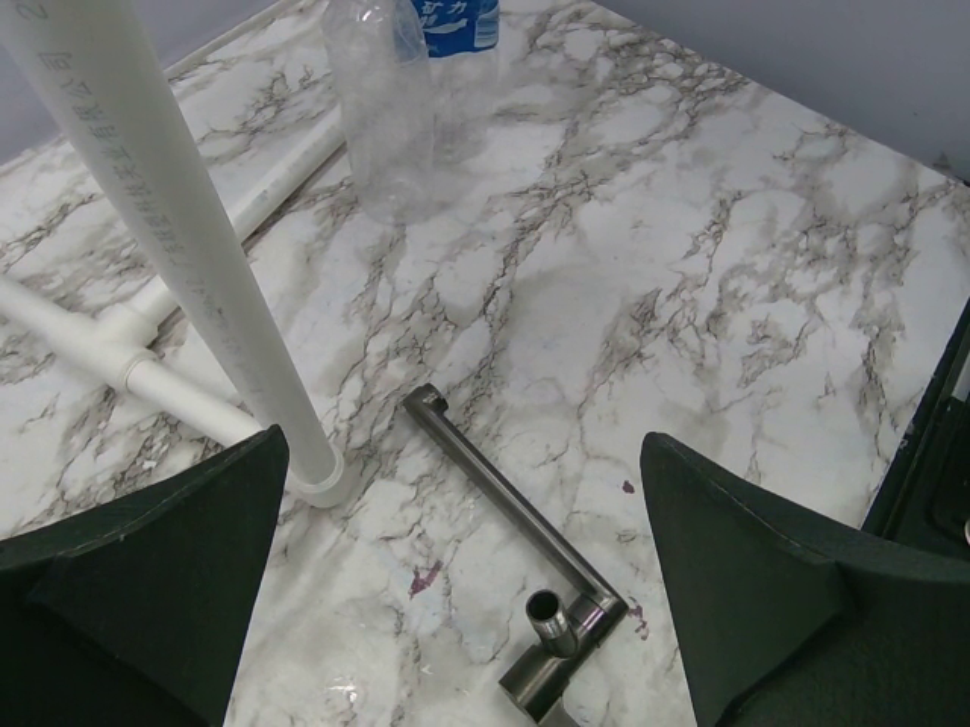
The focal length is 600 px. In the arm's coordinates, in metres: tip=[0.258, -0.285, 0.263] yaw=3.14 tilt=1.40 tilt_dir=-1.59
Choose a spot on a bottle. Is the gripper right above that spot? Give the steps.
Bottle: at (372, 37)
Where the gripper would land: (458, 605)
Offset right in the image ~ -0.059 m
Offset up in the image ~ 0.297 m
Image right, in the arm's axes = (cos(yaw), sin(yaw)) = (cos(3.14), sin(3.14)) = (-1.000, 0.002)
Image up, in the arm's axes = (-sin(yaw), cos(yaw)) = (-0.002, -1.000)
Move = offset right * image right + offset up * image up = -0.059 * (-1.000, 0.002) + 0.297 * (-0.002, -1.000) = (0.058, -0.297) m
New position = tip + move = (0.258, -0.285) + (0.058, -0.297) = (0.316, -0.582) m
Length of the move = sqrt(0.058**2 + (-0.297)**2) = 0.303 m
Lined up (within 0.02 m)? 0.303 >= 0.02, so no
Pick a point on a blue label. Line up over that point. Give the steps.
Blue label: at (459, 26)
Where the gripper would land: (458, 605)
Offset right in the image ~ -0.008 m
Offset up in the image ~ 0.376 m
Image right, in the arm's axes = (cos(yaw), sin(yaw)) = (cos(3.14), sin(3.14)) = (-1.000, 0.002)
Image up, in the arm's axes = (-sin(yaw), cos(yaw)) = (-0.002, -1.000)
Move = offset right * image right + offset up * image up = -0.008 * (-1.000, 0.002) + 0.376 * (-0.002, -1.000) = (0.007, -0.376) m
New position = tip + move = (0.258, -0.285) + (0.007, -0.376) = (0.265, -0.661) m
Length of the move = sqrt(0.007**2 + (-0.376)**2) = 0.376 m
Lined up to begin with (within 0.02 m)? 0.376 >= 0.02, so no
